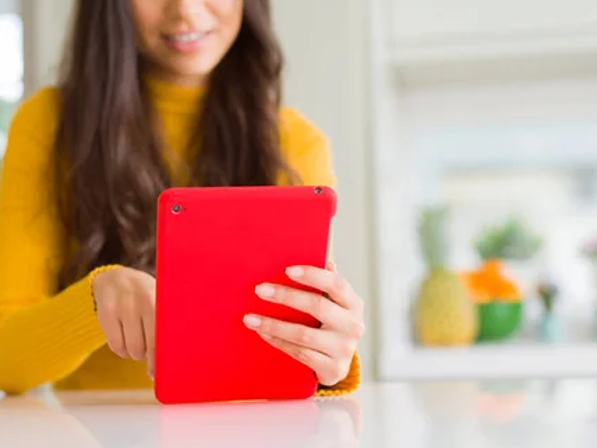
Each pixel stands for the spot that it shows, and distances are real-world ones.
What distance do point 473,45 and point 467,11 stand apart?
9cm

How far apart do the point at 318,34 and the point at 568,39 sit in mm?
673

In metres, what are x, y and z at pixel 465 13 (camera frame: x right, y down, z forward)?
(0.45, -0.57, 2.42)

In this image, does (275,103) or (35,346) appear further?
(275,103)

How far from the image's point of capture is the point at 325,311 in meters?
0.88

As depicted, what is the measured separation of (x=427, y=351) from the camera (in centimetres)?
236

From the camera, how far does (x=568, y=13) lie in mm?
2394

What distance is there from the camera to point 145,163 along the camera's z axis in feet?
4.64

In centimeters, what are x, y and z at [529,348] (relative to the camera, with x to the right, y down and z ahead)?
(61, 33, 234)

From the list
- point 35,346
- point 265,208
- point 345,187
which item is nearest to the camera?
point 265,208

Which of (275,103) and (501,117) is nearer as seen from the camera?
(275,103)

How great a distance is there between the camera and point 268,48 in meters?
1.50

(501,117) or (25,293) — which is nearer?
(25,293)

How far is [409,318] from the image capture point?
8.55 ft

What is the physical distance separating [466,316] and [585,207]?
65 centimetres

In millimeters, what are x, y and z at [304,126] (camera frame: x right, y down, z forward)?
(11, -172, 1556)

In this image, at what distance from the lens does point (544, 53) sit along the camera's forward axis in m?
2.42

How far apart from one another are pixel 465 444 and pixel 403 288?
216 cm

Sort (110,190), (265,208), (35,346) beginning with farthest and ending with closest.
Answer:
1. (110,190)
2. (35,346)
3. (265,208)

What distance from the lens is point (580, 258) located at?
277 centimetres

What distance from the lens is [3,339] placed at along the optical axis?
1147 millimetres

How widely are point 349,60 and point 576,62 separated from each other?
26.7 inches

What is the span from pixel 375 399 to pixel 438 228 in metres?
1.53
